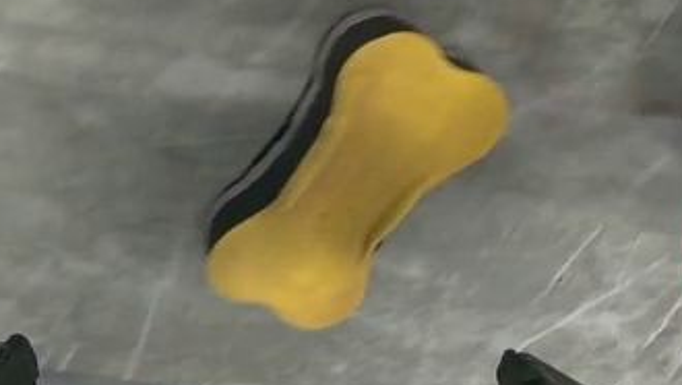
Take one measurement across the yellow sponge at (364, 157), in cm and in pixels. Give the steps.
Real size ≈ 6.9 cm
Endpoints: (266, 306), (438, 47)
Apparent size = sqrt((438 - 266)^2 + (306 - 47)^2) = 311 px
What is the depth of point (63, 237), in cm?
19.4
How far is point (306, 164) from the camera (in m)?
0.171
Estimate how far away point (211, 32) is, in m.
0.168
